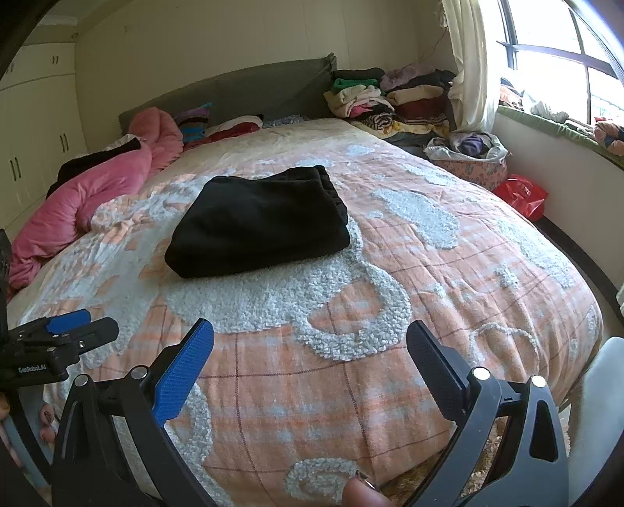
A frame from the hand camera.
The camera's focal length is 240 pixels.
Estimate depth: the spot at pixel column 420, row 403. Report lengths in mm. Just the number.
125
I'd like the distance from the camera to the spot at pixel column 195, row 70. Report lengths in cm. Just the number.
155.9
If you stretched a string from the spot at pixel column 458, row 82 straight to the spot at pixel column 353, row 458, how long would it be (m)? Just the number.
2.062
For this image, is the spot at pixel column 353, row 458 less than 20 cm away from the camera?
yes
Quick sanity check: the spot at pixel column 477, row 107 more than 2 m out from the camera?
no
